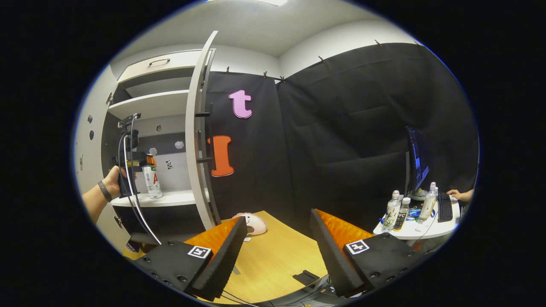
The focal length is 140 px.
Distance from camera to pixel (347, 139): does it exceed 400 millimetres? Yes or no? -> yes
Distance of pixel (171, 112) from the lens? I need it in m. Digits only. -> 0.490
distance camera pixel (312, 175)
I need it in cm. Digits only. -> 99.0
